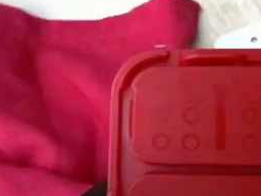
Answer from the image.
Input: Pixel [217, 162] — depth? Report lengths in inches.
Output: Its depth is about 2.5 inches.
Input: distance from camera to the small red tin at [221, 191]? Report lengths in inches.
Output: Approximately 2.4 inches.
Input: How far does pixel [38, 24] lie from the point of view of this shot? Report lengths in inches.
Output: Around 7.3 inches.
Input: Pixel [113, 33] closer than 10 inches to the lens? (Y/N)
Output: Y
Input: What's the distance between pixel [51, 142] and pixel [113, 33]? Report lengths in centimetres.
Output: Roughly 6.2 centimetres in a straight line.
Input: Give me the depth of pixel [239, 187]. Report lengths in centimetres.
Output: The camera is 6.1 centimetres from pixel [239, 187].
